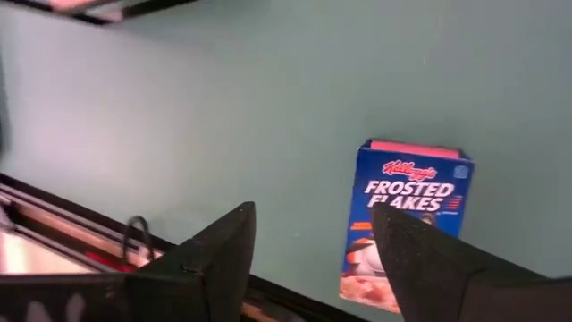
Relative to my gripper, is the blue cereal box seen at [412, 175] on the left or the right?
Right.
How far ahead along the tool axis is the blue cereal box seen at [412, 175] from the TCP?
~74 mm.
